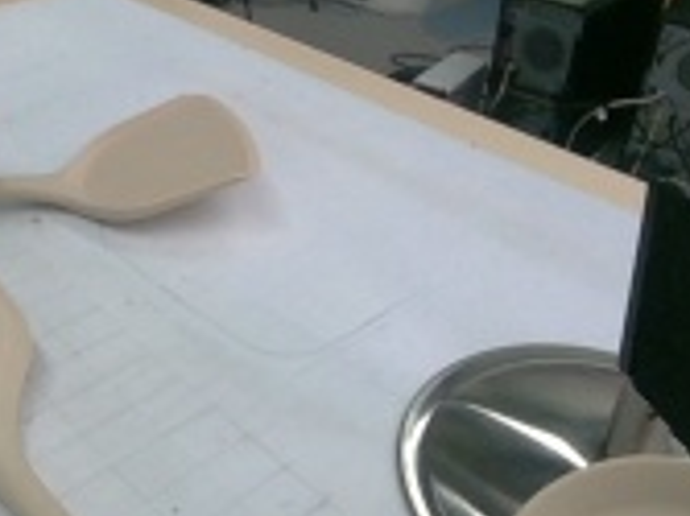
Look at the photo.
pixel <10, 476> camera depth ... 29.6cm
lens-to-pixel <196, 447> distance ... 33.1cm
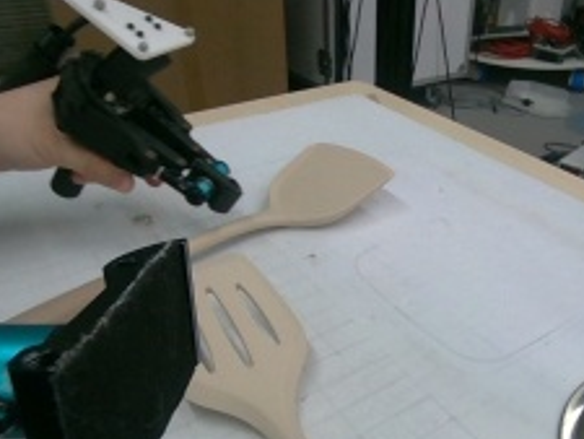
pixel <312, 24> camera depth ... 230.1cm
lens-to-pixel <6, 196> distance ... 55.0cm
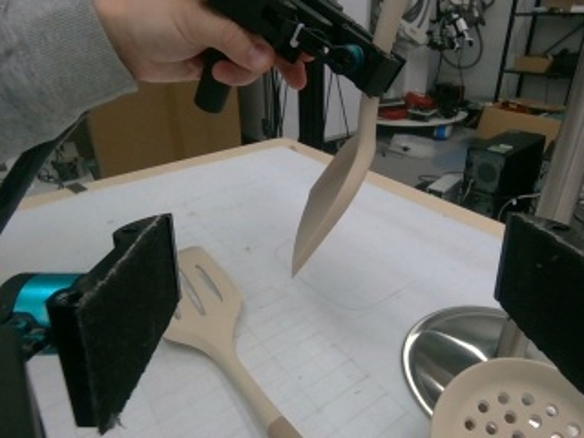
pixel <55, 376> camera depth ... 31.1cm
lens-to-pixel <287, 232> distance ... 49.8cm
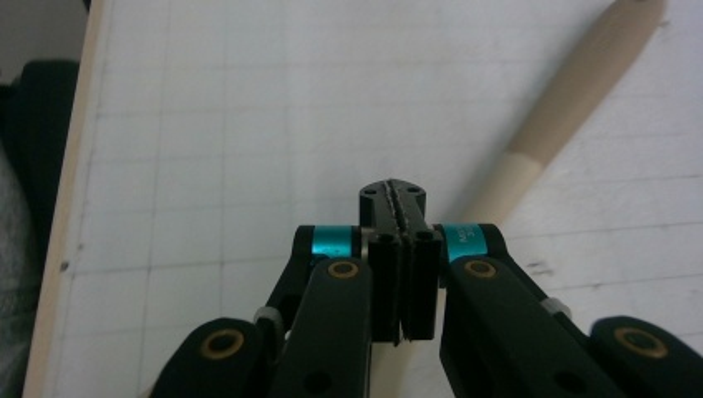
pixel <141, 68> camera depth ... 14.2cm
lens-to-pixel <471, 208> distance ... 13.5cm
